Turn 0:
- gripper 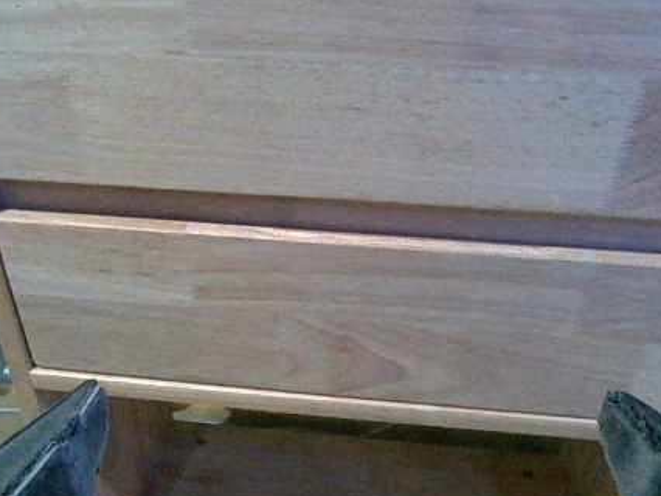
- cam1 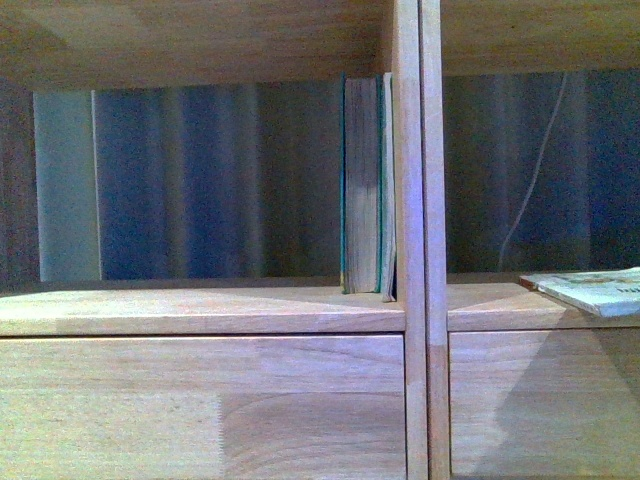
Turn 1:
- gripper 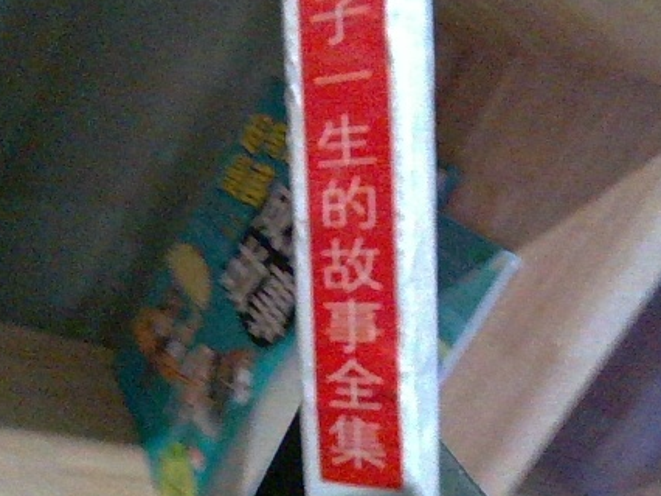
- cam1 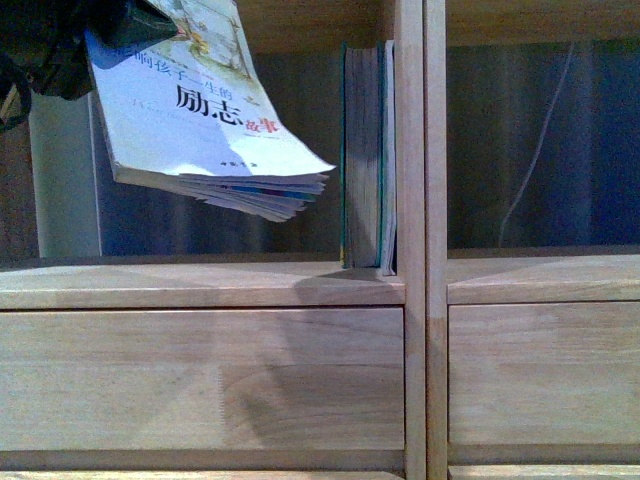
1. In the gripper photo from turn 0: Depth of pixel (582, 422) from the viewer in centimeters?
Roughly 44.8 centimeters.
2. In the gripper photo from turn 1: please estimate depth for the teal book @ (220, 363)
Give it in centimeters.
Roughly 35.5 centimeters.
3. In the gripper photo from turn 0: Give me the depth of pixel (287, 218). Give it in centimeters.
Roughly 39.5 centimeters.
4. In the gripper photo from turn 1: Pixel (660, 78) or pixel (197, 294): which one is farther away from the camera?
Pixel (197, 294).
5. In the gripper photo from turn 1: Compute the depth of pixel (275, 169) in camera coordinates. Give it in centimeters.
Roughly 38.0 centimeters.
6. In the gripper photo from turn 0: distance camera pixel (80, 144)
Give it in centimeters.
Roughly 37.0 centimeters.
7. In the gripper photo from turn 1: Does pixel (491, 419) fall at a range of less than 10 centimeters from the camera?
Nope.
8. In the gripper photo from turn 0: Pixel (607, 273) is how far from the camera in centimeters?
Roughly 38.8 centimeters.
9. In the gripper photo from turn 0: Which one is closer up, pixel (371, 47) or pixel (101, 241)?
Pixel (371, 47).
